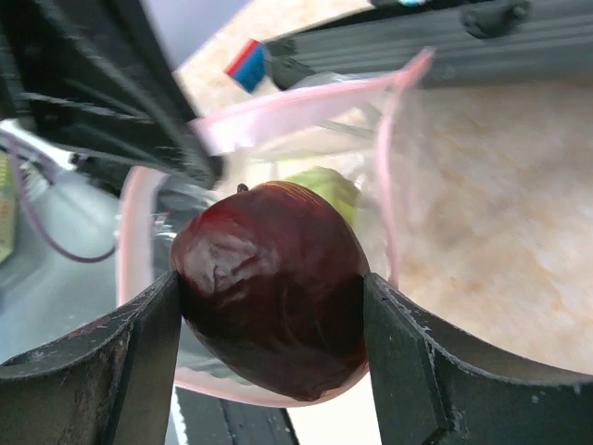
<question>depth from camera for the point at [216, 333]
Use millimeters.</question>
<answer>132</answer>
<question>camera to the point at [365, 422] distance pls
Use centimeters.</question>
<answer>34.9</answer>
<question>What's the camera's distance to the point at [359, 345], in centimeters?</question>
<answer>14.2</answer>
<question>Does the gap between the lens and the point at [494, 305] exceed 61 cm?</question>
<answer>no</answer>
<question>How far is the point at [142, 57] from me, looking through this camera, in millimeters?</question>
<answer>145</answer>
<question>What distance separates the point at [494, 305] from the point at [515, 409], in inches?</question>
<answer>12.4</answer>
